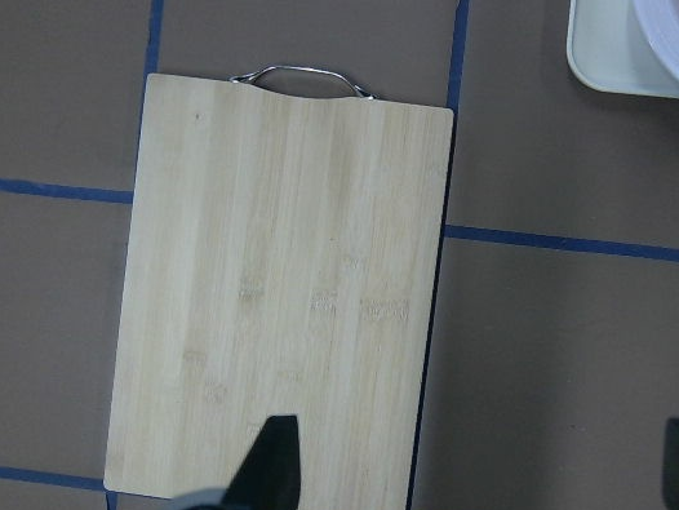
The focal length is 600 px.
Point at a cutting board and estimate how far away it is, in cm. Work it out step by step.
Pixel: (287, 217)
Edge pixels: (124, 282), (428, 318)
Size in the image = √((428 − 124)² + (318 − 282)²) = 306 px
True size ≈ 24.2 cm
Depth = focal length × true size ÷ size in the image = 600 × 24.2 ÷ 306 = 47.5 cm
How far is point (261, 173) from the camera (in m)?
0.469
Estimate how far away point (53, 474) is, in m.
0.489
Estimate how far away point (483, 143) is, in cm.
47.4
